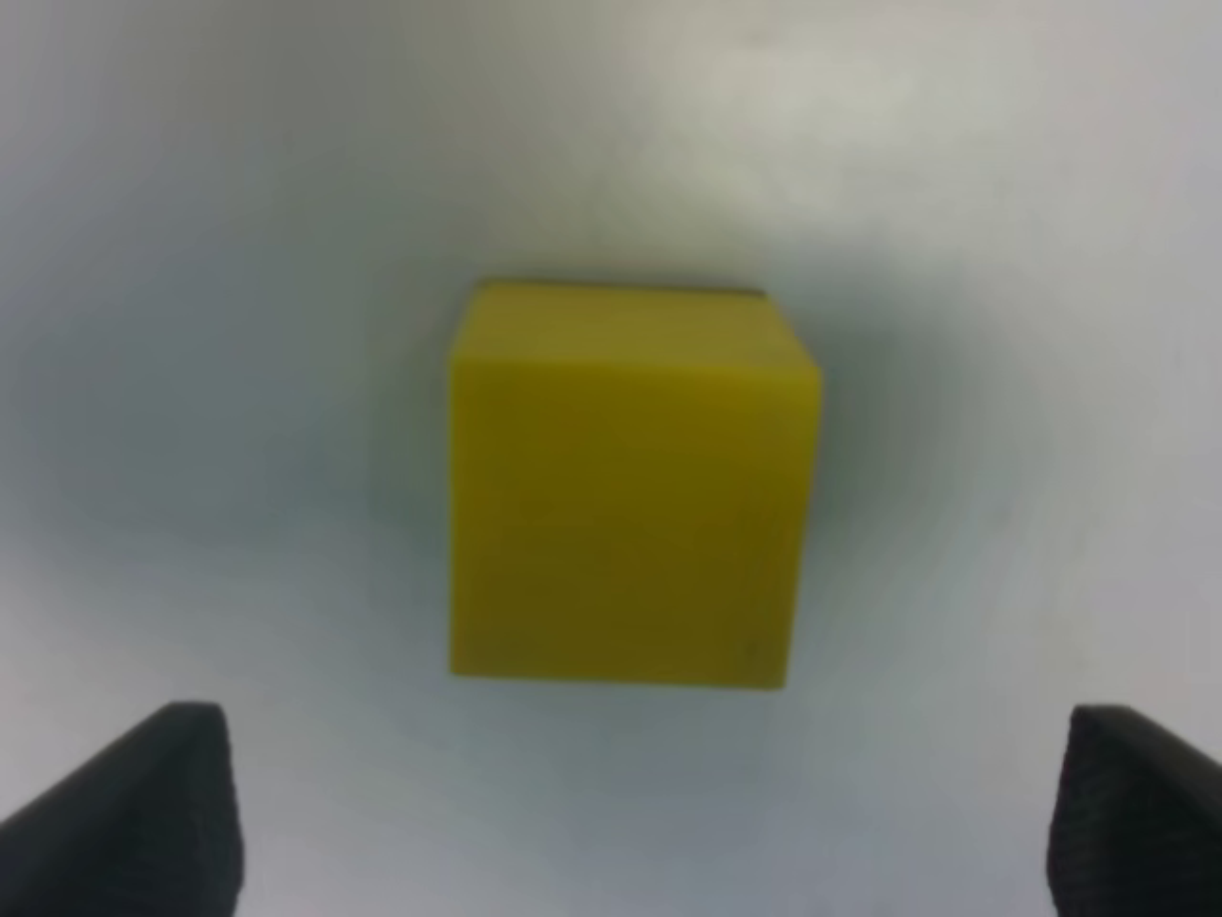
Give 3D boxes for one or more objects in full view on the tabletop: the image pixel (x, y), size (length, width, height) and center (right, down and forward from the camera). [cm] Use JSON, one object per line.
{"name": "yellow cube", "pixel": [631, 469], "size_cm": [4.0, 3.9, 4.0], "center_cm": [0.1, 0.0, 14.7]}

